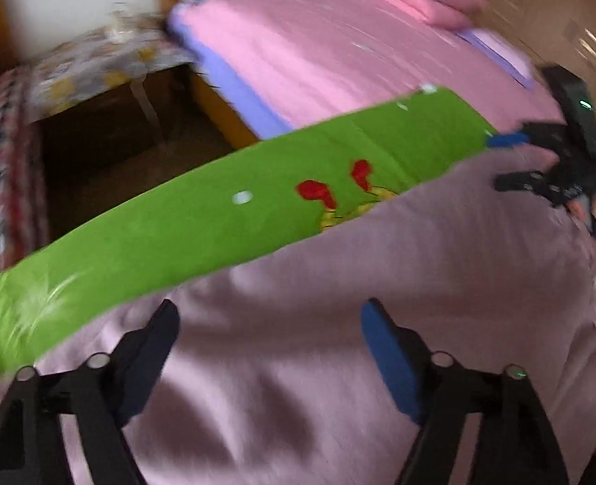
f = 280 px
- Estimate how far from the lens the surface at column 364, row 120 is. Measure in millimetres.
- I'd say 256 mm.
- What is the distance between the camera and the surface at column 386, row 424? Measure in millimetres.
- Roughly 114 mm from the viewpoint.
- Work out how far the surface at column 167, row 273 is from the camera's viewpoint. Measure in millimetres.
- Roughly 176 mm from the viewpoint.
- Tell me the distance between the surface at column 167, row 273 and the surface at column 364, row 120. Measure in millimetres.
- Best guess: 224 mm.
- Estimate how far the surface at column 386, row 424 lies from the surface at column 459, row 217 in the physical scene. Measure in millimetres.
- Roughly 152 mm.
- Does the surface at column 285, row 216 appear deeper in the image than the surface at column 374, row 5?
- No
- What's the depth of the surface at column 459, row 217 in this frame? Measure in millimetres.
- That's 190 mm.
